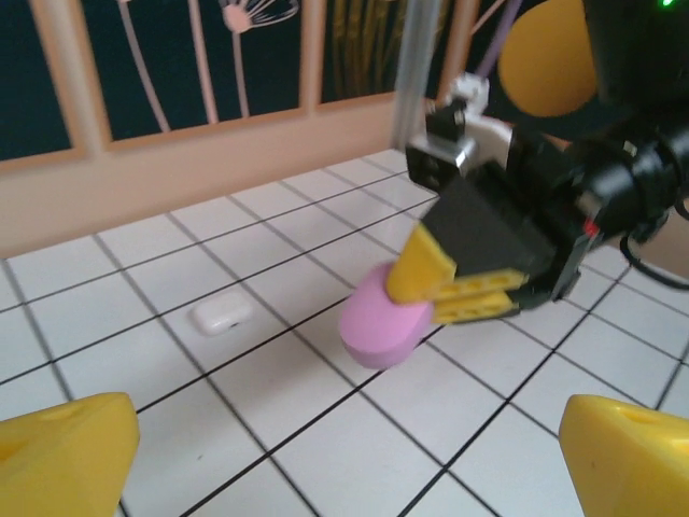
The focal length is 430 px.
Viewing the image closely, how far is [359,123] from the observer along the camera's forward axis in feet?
2.741

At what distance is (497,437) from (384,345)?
22.6 centimetres

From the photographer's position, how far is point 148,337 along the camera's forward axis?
0.422m

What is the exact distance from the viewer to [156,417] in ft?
1.154

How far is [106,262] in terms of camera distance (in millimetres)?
511

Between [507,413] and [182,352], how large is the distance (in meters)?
0.310

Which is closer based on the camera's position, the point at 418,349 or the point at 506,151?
the point at 506,151

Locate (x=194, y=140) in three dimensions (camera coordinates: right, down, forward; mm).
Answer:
(-213, -173, 609)

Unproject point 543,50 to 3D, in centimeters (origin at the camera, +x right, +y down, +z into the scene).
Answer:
(32.7, -34.4, 68.8)

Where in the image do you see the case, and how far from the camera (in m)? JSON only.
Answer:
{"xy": [223, 312], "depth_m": 0.433}

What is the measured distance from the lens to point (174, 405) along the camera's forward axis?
14.28 inches

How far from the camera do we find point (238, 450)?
335 millimetres

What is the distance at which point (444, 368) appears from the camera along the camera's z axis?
422 mm

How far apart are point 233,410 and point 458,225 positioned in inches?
10.32

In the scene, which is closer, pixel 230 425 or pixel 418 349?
pixel 230 425

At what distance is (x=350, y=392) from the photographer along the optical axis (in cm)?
39.0

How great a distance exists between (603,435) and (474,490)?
28.9cm

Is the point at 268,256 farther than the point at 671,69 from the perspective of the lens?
Yes
